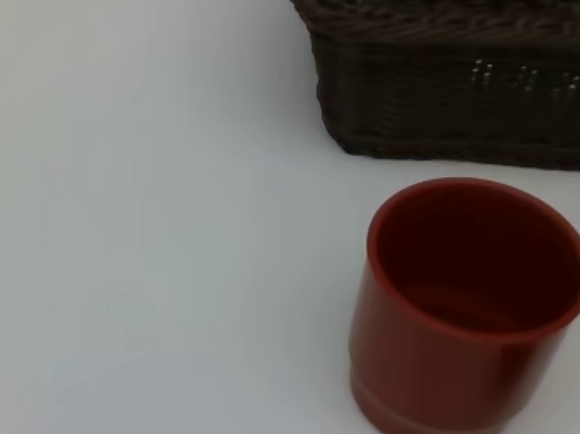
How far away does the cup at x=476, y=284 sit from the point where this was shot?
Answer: 42.7 centimeters
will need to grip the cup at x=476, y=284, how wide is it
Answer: 7.4 centimeters
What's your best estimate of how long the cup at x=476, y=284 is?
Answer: 10.9 centimeters
